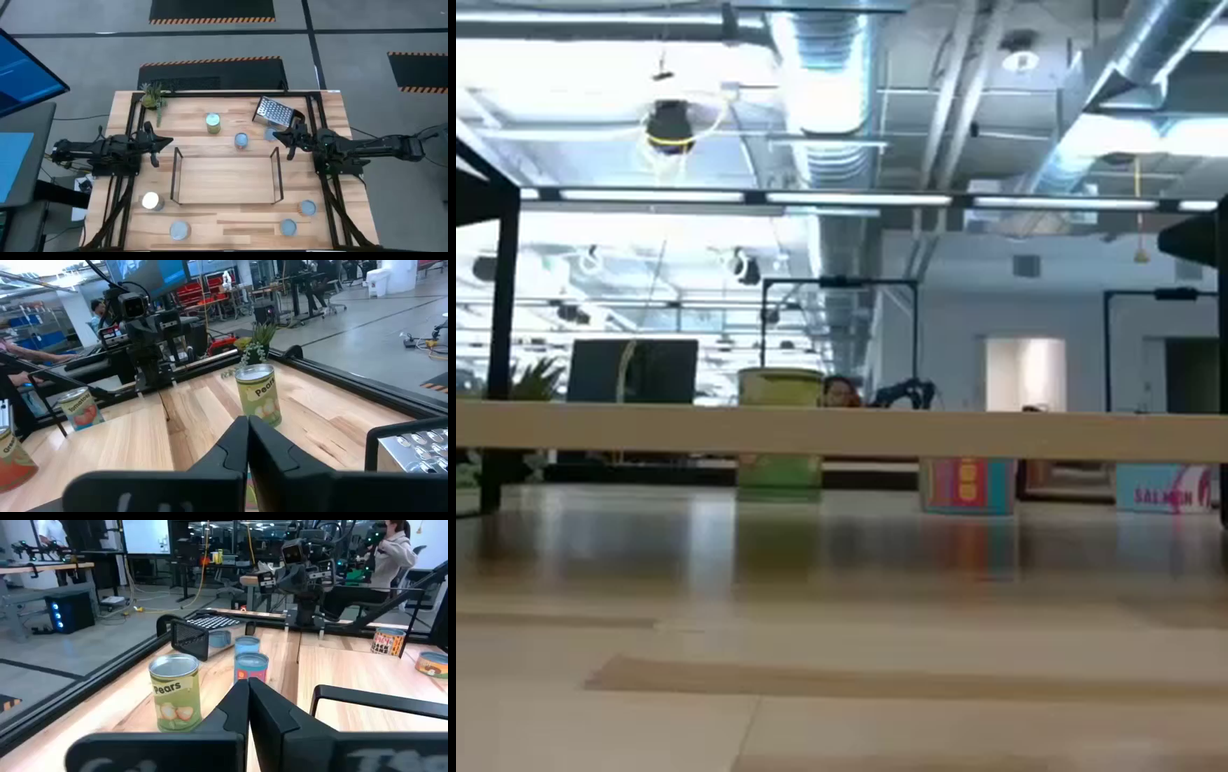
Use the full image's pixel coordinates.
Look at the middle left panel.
from the fingertips, is the pear can at pixel <258, 395> under 60 centimetres away
True or false?
Answer:
True
